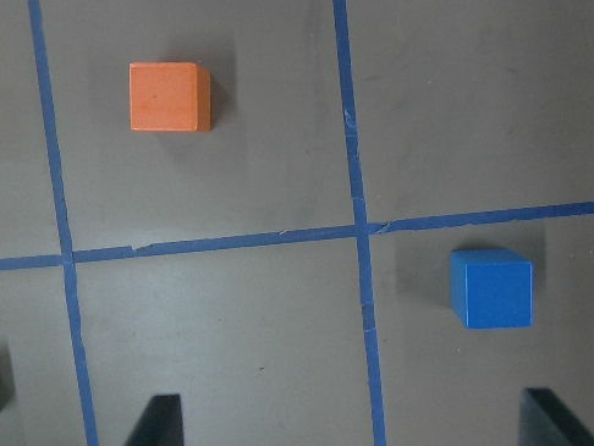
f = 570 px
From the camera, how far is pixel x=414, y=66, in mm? 439
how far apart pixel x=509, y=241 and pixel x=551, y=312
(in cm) 6.9
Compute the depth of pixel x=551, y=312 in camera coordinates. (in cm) 46.1
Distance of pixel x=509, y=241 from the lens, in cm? 45.5
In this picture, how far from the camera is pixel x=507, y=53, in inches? 17.1
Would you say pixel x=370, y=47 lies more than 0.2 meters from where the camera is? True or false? True
